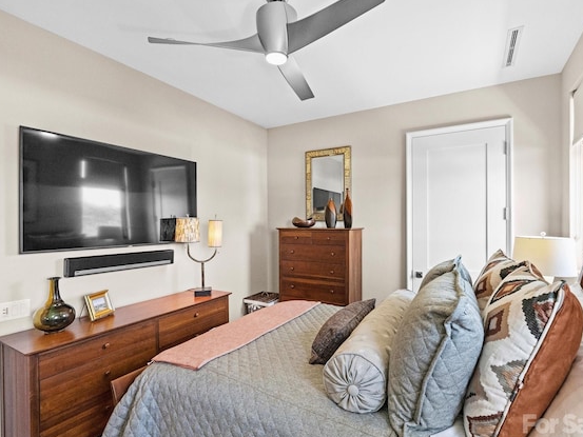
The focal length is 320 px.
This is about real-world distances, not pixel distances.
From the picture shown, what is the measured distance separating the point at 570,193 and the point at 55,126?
3882mm

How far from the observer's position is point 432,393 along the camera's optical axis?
3.26ft

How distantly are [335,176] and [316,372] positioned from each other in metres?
2.74

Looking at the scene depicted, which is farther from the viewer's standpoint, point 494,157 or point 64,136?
point 494,157

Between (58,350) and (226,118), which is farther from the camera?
(226,118)

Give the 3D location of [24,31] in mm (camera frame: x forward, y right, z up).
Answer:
(2066, -1702, 1197)

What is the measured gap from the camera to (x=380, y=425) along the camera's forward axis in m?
1.06

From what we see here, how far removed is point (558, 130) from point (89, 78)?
12.7ft

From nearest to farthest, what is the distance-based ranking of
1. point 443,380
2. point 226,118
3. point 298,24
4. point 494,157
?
point 443,380
point 298,24
point 494,157
point 226,118

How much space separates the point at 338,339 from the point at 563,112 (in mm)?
2815

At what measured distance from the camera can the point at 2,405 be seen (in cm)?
189

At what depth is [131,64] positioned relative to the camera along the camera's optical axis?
264 centimetres

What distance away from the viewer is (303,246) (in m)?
3.51

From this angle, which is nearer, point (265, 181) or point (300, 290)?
point (300, 290)

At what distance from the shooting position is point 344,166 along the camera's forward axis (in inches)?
149

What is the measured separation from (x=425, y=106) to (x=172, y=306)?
3.11 meters

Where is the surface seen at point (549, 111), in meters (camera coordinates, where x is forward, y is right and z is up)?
(2.81, 2.28, 0.95)

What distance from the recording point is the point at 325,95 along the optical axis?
10.6ft

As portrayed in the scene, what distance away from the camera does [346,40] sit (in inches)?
89.8

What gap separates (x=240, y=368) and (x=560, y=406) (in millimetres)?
1141

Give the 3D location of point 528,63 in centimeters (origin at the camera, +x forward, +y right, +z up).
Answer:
(261, 194, 127)

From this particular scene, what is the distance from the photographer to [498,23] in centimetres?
209

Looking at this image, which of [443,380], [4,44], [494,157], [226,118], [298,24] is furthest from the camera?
[226,118]
